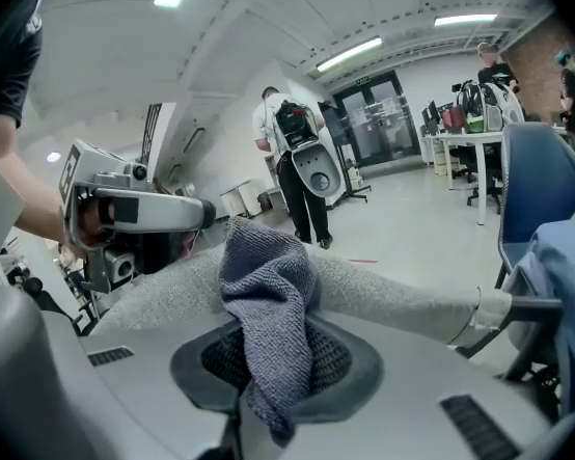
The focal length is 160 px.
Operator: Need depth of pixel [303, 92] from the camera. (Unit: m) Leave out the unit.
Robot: 2.413
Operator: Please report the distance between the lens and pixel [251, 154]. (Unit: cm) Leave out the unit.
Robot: 309.6
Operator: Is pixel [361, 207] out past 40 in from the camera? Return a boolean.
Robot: true
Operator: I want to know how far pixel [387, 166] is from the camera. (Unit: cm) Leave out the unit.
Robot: 395.1
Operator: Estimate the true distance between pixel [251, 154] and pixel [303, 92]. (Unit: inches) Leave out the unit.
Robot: 63.5
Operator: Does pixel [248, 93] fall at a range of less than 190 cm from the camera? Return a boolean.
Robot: false
